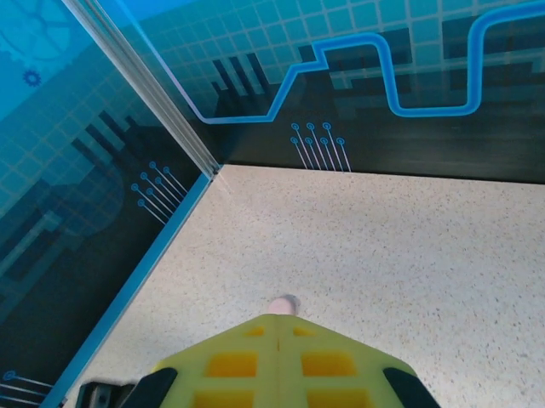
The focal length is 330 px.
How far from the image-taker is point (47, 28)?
62.6cm

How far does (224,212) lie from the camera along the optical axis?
81.7 centimetres

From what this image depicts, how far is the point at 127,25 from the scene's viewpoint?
26.93 inches

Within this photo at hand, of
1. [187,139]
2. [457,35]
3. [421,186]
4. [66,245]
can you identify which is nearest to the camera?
[457,35]

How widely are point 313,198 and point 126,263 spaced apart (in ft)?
1.59

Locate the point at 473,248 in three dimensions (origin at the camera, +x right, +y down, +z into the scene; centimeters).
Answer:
(31.3, 6.5, 52.0)

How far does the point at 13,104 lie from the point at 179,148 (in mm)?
375

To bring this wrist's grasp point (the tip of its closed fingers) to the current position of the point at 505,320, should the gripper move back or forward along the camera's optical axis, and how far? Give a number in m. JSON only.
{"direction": "forward", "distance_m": 0.351}

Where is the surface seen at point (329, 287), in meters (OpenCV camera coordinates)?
(0.096, 0.140, 0.580)

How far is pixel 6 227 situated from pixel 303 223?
22.20 inches

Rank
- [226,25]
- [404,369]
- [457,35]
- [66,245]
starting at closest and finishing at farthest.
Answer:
[404,369], [457,35], [226,25], [66,245]

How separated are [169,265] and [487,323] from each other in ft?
2.06

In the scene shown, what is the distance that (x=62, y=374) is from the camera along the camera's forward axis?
722 millimetres

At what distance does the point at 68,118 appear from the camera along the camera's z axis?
2.215 feet

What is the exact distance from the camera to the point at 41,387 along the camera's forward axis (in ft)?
2.27

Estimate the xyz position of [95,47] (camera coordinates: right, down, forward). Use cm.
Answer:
(-37.6, -34.0, 69.8)

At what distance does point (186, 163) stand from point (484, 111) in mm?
711

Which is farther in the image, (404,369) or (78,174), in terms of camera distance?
(78,174)

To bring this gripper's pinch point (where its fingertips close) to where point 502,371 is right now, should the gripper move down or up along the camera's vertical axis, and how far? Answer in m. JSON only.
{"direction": "down", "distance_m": 0.171}

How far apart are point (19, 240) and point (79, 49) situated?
0.40 m

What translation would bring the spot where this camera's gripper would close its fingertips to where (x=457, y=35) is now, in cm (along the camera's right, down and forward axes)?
(23.6, -25.7, 33.2)

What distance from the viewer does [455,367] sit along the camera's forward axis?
0.43 metres

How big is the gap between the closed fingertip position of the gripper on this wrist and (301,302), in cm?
51.0

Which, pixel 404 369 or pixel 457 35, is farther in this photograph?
pixel 457 35

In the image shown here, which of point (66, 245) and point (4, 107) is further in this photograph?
point (66, 245)

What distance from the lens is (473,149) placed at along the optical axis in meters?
0.55

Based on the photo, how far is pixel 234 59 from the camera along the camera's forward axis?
0.63 metres
